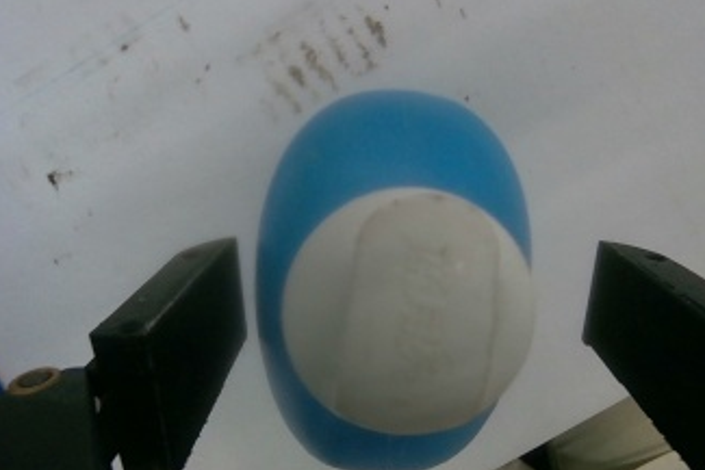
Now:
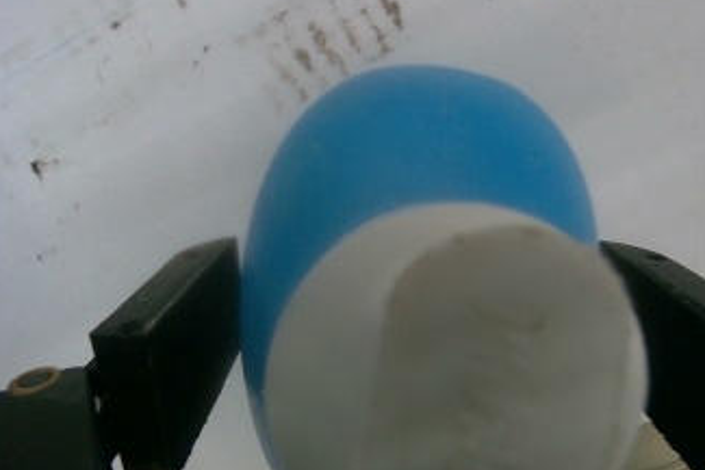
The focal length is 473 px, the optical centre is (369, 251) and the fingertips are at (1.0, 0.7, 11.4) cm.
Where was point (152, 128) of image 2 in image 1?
[159, 141]
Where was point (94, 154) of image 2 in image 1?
[106, 166]
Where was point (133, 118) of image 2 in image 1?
[141, 131]
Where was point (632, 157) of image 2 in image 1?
[596, 160]
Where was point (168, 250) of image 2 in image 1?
[171, 252]
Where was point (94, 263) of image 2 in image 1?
[106, 265]
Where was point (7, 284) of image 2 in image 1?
[26, 287]
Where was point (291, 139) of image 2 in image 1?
[293, 149]
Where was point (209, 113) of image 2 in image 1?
[211, 126]
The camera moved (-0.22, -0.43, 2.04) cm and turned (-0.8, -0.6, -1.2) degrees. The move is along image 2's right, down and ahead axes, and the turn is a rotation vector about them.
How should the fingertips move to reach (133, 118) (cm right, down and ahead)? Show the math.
Match in image 1: (141, 131)
Lens distortion: small
With the camera's turn undone = (141, 131) rotated by (0.8, 0.6, 1.2) degrees = (149, 120)
Shift in x = 149 - 133 = 16 px
Pixels from centre = 149 - 369 = -220 px
Depth = (focal length · move right - pixels from centre · move ahead) / shift = (473 · (-0.22) - (-220) · 2.04) / 16 = (-104.06 - (-448.8)) / 16 = 344.74 / 16 = 21.5 cm
Right of the camera ≈ -10.8 cm
Down from the camera ≈ -6.2 cm
From the fingertips = (right, down, depth) - fingertips = (-10.8, -6.2, 21.5) - (1.0, 0.7, 11.4) = (-11.8, -6.9, 10.1) cm
If I closed now, would that point be between the fingertips? no
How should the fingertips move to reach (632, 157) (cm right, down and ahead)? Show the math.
Match in image 1: (596, 160)
Lens distortion: small
With the camera's turn undone = (596, 160) rotated by (0.8, 0.6, 1.2) degrees = (605, 158)
Shift in x = 605 - 632 = -27 px
Pixels from centre = 605 - 369 = 236 px
Depth = (focal length · move right - pixels from centre · move ahead) / shift = (473 · (-0.22) - 236 · 2.04) / (-27) = (-104.06 - 481.44) / (-27) = -585.5 / (-27) = 21.7 cm
Right of the camera ≈ 12.2 cm
Down from the camera ≈ -4.4 cm
From the fingertips = (right, down, depth) - fingertips = (12.2, -4.4, 21.7) - (1.0, 0.7, 11.4) = (11.2, -5.1, 10.3) cm
If I closed now, would that point be between the fingertips? no
